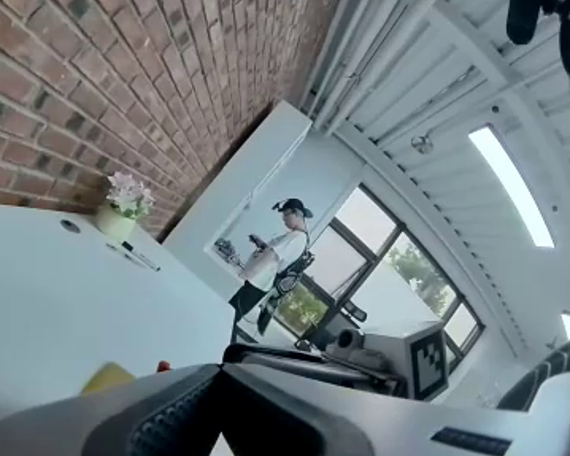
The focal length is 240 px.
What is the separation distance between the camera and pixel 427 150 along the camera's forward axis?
1.94 meters

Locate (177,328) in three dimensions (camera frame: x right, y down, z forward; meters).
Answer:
(-0.247, 0.237, 0.492)

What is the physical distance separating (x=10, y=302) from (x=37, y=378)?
0.12 metres

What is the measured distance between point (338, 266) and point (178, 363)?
301.1 cm

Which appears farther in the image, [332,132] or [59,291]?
[332,132]

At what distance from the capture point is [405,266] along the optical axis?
11.071 ft

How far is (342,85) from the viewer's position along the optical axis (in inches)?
77.51

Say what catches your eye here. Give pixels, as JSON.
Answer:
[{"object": "ceiling strip light", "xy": [507, 181]}]

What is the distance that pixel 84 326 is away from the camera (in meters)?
0.27

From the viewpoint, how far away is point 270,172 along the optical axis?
5.487 ft

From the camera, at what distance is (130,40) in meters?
0.38

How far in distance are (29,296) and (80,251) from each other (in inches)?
8.72

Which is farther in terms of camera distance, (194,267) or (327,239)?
(327,239)

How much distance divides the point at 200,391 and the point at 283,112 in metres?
1.76

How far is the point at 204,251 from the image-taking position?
151.2 cm

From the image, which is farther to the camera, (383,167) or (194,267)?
(383,167)

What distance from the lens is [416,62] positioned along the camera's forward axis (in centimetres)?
173.5

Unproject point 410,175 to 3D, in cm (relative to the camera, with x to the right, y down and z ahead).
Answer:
(162.5, -67.6, 304.8)
